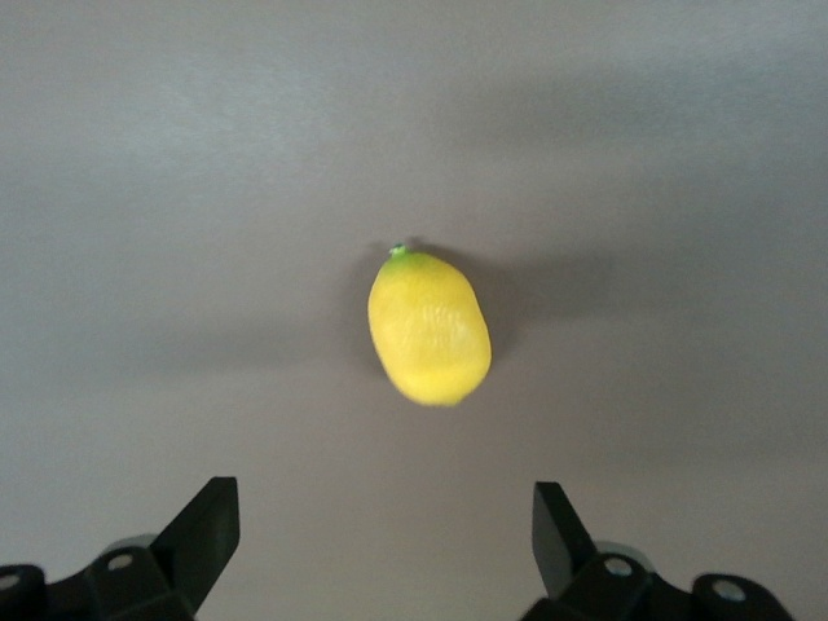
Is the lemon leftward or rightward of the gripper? right
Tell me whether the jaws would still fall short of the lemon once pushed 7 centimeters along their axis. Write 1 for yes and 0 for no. 1
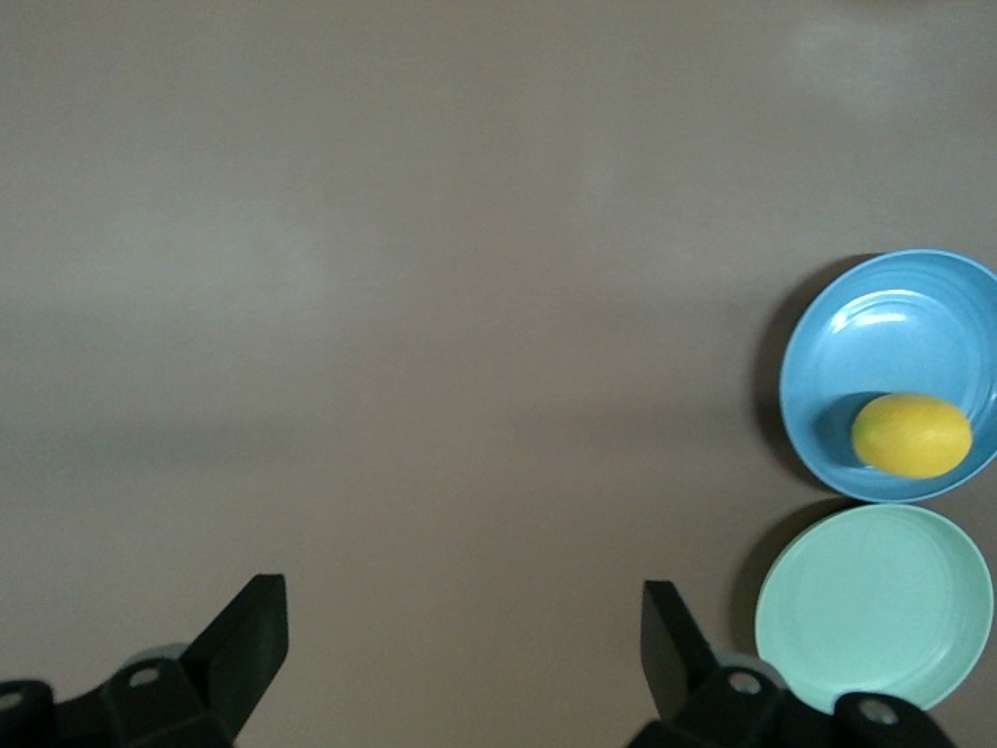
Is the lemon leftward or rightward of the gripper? right
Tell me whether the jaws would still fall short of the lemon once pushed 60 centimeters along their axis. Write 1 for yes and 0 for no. 0
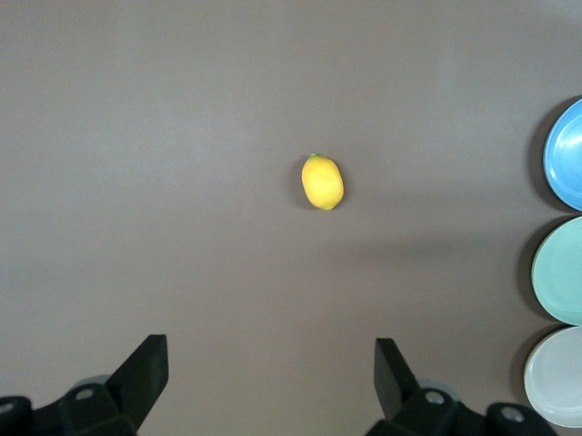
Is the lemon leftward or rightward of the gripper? right
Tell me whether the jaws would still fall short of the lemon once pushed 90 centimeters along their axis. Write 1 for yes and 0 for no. 0
